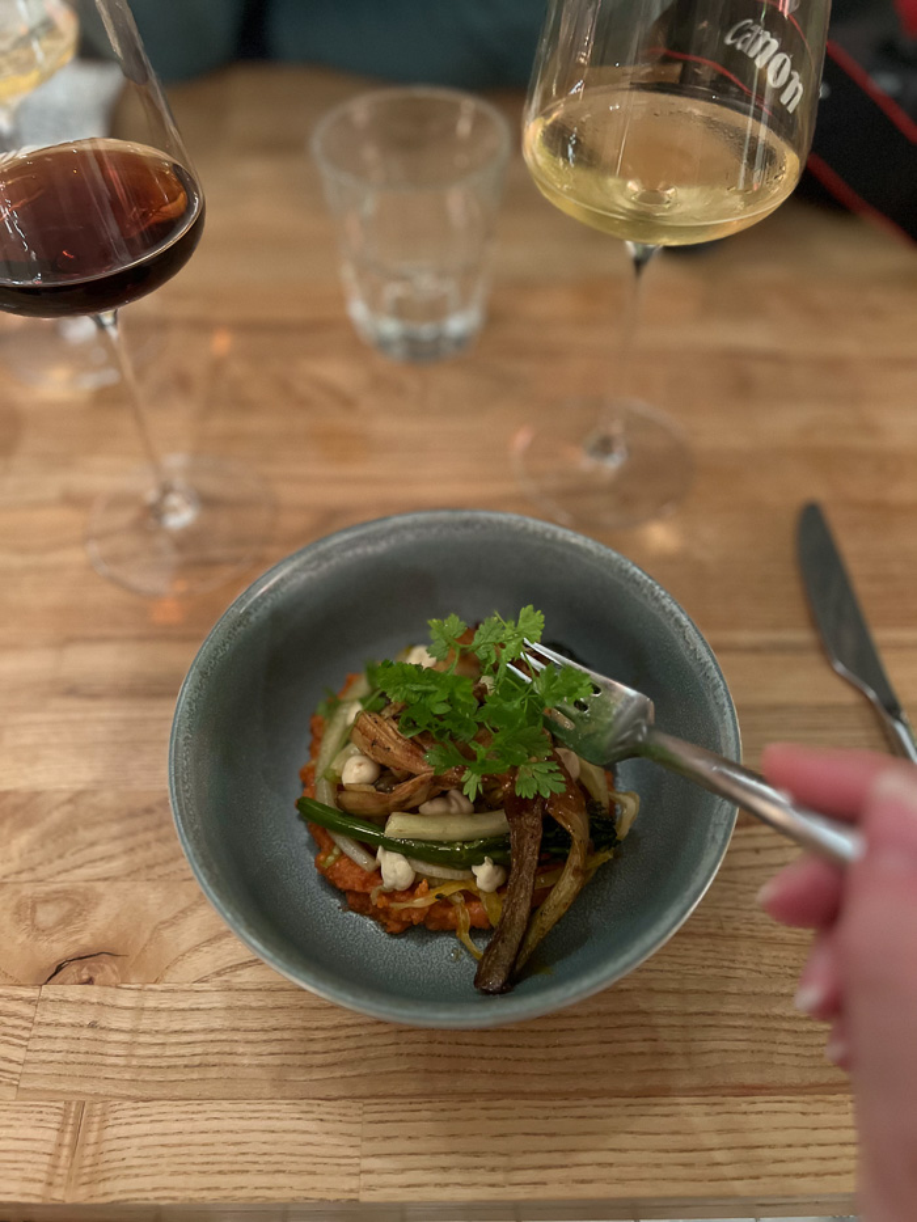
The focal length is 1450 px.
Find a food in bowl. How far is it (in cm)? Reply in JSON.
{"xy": [460, 793], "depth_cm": 42.7}
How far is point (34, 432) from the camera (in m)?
0.588
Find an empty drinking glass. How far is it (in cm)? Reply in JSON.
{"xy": [414, 212], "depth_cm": 66.5}
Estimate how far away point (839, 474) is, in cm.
57.1
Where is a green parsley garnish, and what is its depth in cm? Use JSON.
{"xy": [491, 717], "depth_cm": 40.6}
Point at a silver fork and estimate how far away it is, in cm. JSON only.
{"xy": [638, 735], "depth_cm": 39.1}
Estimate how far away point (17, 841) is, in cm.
45.6
